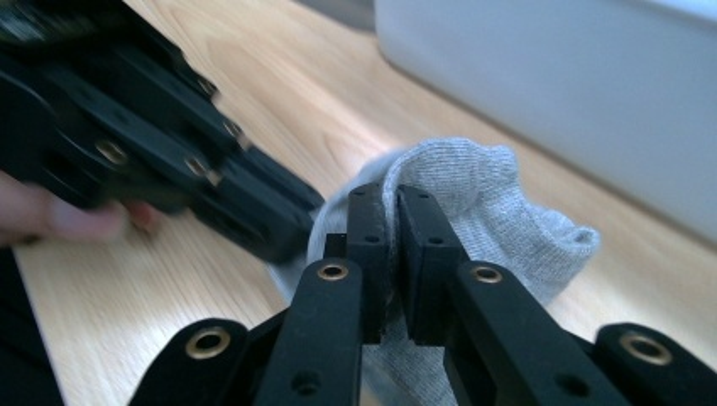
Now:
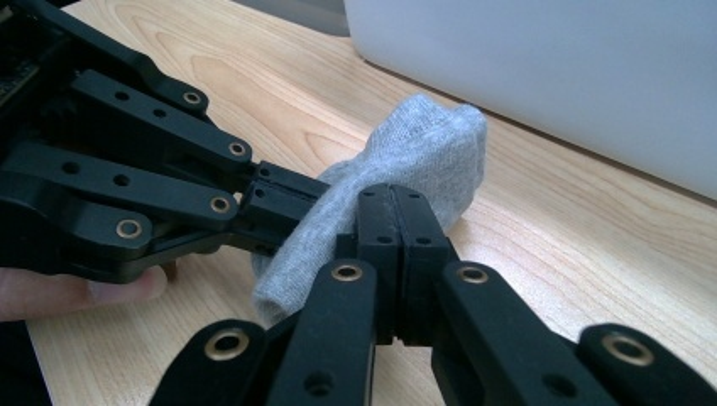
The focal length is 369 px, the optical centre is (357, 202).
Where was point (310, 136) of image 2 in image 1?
[330, 141]
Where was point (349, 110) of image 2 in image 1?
[370, 116]
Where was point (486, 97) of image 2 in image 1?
[516, 120]
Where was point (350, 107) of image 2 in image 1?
[372, 113]
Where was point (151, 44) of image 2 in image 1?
[164, 18]
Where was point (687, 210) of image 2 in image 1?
[696, 257]
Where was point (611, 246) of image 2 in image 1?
[621, 286]
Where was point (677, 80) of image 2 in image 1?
[710, 136]
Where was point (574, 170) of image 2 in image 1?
[590, 204]
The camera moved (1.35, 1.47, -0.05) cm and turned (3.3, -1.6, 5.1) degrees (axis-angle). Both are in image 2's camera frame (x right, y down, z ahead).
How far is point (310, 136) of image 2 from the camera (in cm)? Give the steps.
Match in image 1: (330, 141)
Lens distortion: small
Corrected for the turn = (330, 141) rotated by (-3.3, 1.6, -5.1) degrees = (336, 165)
Shift in y = 165 - 136 = 29 px
Pixels from centre = 165 - 202 = -37 px
Depth = (focal length * move down - pixels from centre * move ahead) / shift = (369 * 1.47 - (-37) * (-0.05)) / 29 = (542.43 - 1.85) / 29 = 540.58 / 29 = 18.6 cm
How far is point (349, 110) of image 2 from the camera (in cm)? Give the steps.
Match in image 1: (370, 116)
Lens distortion: small
Corrected for the turn = (370, 116) rotated by (-3.3, 1.6, -5.1) degrees = (373, 137)
Shift in y = 137 - 110 = 27 px
Pixels from centre = 137 - 202 = -65 px
Depth = (focal length * move down - pixels from centre * move ahead) / shift = (369 * 1.47 - (-65) * (-0.05)) / 27 = (542.43 - 3.25) / 27 = 539.18 / 27 = 20.0 cm
